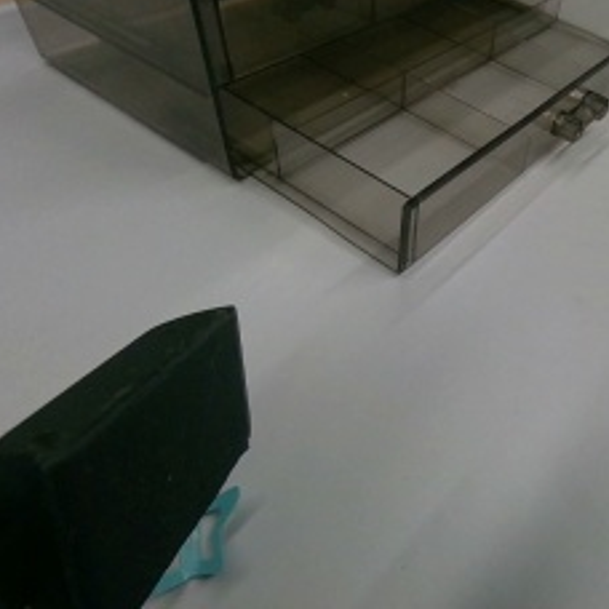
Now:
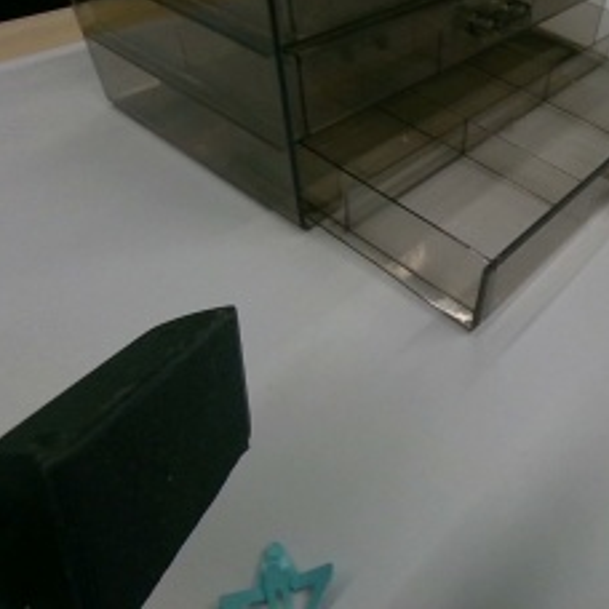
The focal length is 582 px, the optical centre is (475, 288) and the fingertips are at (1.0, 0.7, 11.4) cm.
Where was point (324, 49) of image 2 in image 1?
out of view
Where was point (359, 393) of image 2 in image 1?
[283, 334]
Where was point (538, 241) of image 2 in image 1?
[465, 184]
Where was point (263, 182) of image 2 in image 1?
[195, 135]
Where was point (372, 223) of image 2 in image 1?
[306, 173]
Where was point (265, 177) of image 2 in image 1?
[197, 128]
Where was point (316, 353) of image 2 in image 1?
[242, 298]
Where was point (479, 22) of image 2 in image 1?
out of view
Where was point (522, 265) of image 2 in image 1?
[454, 211]
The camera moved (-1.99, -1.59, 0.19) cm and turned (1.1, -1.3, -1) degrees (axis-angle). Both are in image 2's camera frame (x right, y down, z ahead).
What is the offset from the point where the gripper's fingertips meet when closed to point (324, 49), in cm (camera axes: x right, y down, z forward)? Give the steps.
Match in image 1: out of view, so can't triangulate
Estimated depth ≈ 18.7 cm
Right of the camera = (x − centre x) × depth ÷ focal length = (324 − 475) × 18.7 ÷ 582 = -4.9 cm
Down from the camera = (y − centre y) × depth ÷ focal length = (49 − 288) × 18.7 ÷ 582 = -7.7 cm
From the fingertips = (right, down, depth) − fingertips = (-4.9, -7.7, 18.7) − (1.0, 0.7, 11.4) = (-5.9, -8.4, 7.3) cm
Between the fingers? no
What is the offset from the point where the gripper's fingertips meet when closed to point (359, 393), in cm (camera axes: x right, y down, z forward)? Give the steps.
Match in image 1: (283, 334)
Lens distortion: small
Without the rotation = (283, 334) rotated by (-1.1, 1.3, 1) degrees = (296, 342)
Parallax in x = 296 − 359 = -63 px
Pixels from centre = 296 − 475 = -179 px
Depth = (focal length × move right − pixels from centre × move ahead) ÷ parallax = (582 × (-1.99) − (-179) × 0.19) ÷ (-63) = (-1158.18 − (-34.01)) ÷ (-63) = -1124.17 ÷ (-63) = 17.8 cm
Right of the camera = (x − centre x) × depth ÷ focal length = (359 − 475) × 17.8 ÷ 582 = -3.5 cm
Down from the camera = (y − centre y) × depth ÷ focal length = (393 − 288) × 17.8 ÷ 582 = 3.2 cm
From the fingertips = (right, down, depth) − fingertips = (-3.5, 3.2, 17.8) − (1.0, 0.7, 11.4) = (-4.5, 2.5, 6.4) cm
Between the fingers? no
